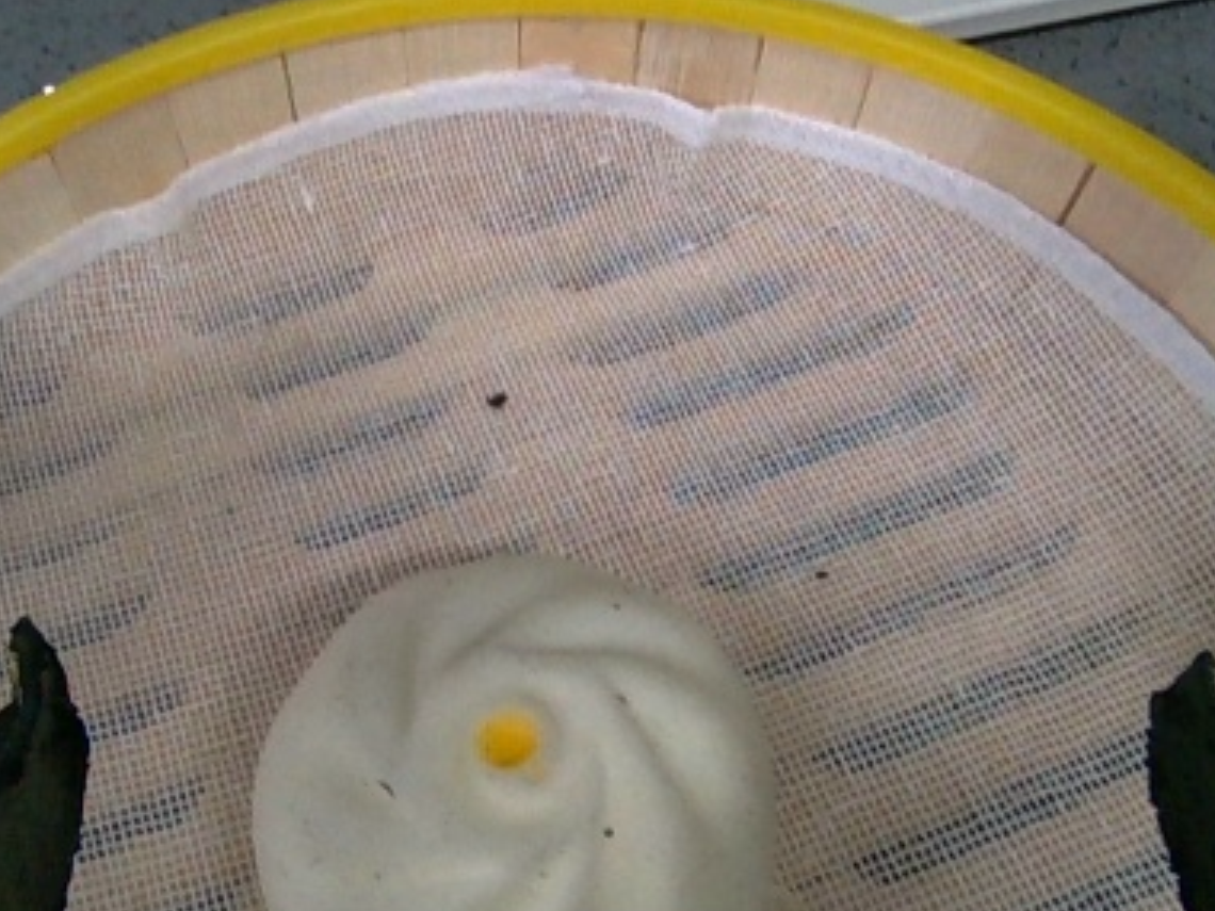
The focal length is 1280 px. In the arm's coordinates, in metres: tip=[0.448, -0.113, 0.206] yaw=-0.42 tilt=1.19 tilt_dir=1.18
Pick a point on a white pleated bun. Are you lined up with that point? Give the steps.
White pleated bun: at (516, 823)
Where the gripper would land if lowered vertically: (596, 847)
Gap right in the image ≈ -0.008 m
Gap up in the image ≈ 0.002 m
Image right, in the arm's axes = (cos(yaw), sin(yaw)) = (cos(-0.42), sin(-0.42)) = (0.913, -0.408)
Image up, in the arm's axes = (-sin(yaw), cos(yaw)) = (0.408, 0.913)
Move = gap right × image right + gap up × image up = -0.008 × (0.913, -0.408) + 0.002 × (0.408, 0.913) = (-0.006, 0.005) m
Goal = tip + move = (0.448, -0.113) + (-0.006, 0.005) = (0.442, -0.108) m
Distance to move = √((-0.006)² + 0.005²) = 0.008 m
Lined up (within 0.02 m)? 0.008 < 0.02, so yes
